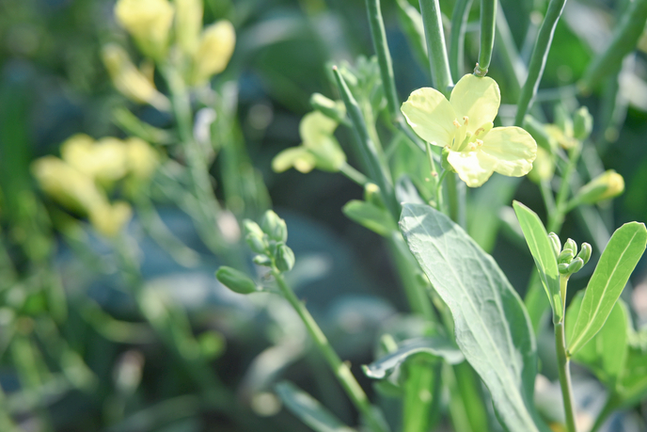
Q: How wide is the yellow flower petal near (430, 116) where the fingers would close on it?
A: Around 1.2 centimeters.
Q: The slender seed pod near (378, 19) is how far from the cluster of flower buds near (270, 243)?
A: Around 5.7 centimeters.
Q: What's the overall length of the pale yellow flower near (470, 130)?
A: Around 2.8 centimeters.
